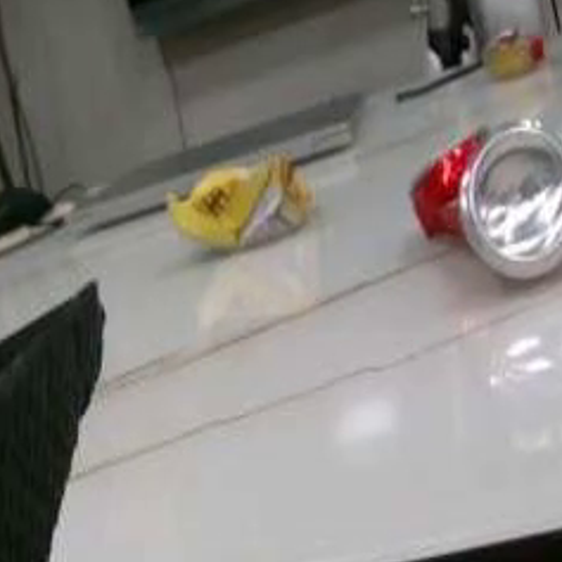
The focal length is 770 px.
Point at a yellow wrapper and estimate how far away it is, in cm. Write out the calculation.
Position in the image: (240, 207)
Opposite edges: (177, 223), (310, 189)
Size in the image = √((310 − 177)² + (223 − 189)²) = 137 px
True size ≈ 9.9 cm
Depth = focal length × true size / size in the image = 770 × 9.9 / 137 = 55.6 cm
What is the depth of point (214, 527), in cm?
27.6
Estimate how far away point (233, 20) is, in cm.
261.0
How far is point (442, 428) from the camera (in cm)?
28.4
